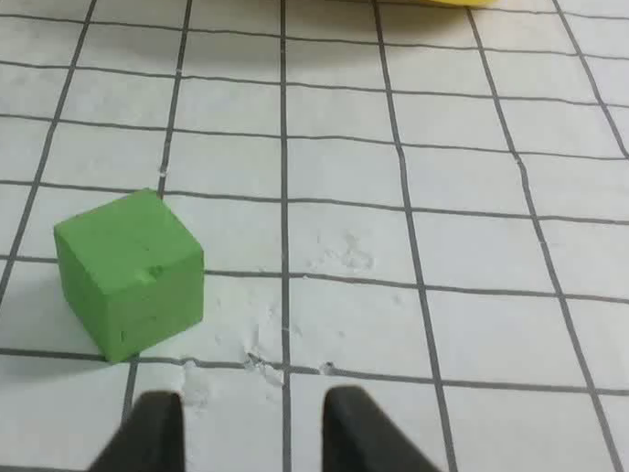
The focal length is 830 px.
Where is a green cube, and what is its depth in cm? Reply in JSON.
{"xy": [129, 250], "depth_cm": 24.7}
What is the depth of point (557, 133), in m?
0.359
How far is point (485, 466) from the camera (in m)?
0.241
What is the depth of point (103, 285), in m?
0.237
